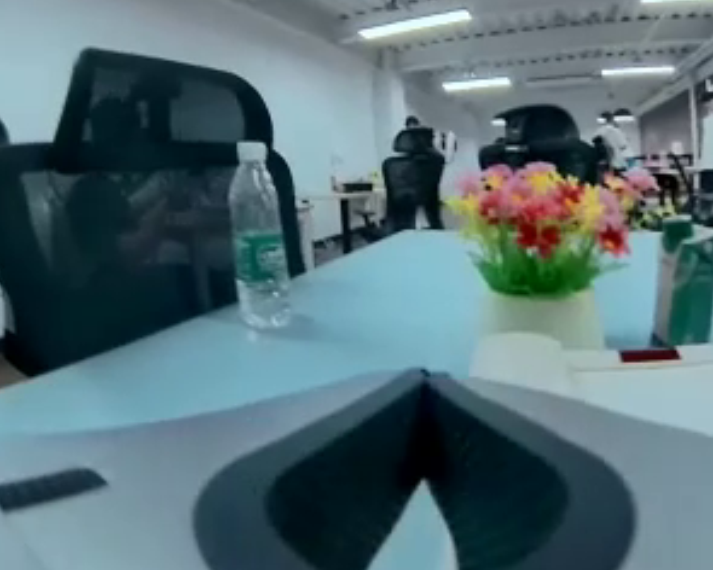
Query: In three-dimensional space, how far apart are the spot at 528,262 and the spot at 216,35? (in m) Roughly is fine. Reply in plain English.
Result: Looks like 3.4 meters.
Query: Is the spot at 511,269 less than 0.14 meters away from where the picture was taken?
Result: no
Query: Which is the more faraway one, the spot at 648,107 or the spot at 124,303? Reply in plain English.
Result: That's the spot at 648,107.
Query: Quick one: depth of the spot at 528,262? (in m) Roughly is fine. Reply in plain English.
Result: Somewhere near 0.3 meters.
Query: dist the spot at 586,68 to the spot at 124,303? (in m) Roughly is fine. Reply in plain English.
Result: Estimated: 5.1 meters.
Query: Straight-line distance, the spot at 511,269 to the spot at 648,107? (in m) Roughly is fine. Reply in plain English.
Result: Around 5.1 meters, point to point.
